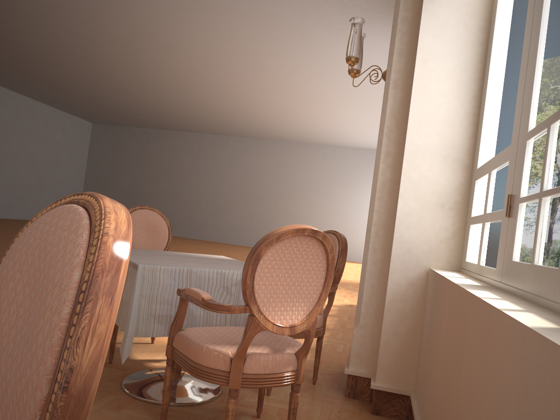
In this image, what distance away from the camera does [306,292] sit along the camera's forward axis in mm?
1851

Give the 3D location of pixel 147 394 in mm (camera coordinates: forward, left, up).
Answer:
(2358, 645, -869)

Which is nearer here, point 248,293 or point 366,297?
point 248,293

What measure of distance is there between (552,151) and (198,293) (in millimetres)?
1272

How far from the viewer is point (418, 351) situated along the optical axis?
8.20 ft

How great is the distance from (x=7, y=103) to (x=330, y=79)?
35.4 feet

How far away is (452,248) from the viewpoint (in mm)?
2490

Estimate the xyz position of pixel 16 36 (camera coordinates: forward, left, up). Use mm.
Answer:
(9779, 5321, 3609)

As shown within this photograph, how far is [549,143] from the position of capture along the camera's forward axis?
1.33 m

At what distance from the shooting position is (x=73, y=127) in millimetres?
18232

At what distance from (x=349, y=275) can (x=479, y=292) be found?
959 centimetres

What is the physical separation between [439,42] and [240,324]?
1775mm

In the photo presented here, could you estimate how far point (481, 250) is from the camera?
2.03 m

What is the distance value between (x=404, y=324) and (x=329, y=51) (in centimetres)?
676

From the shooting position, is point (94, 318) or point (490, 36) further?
point (490, 36)

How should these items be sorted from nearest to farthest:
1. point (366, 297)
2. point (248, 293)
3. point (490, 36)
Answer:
point (248, 293), point (490, 36), point (366, 297)

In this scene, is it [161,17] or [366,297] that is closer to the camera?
[366,297]

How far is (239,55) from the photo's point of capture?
9154 mm

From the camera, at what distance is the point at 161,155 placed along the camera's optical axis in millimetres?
18654

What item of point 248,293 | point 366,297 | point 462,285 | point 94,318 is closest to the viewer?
point 94,318

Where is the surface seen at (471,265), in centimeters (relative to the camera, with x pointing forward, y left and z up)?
(220, -87, -23)

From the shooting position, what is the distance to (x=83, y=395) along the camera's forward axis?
2.00ft

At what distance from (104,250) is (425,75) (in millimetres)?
2299
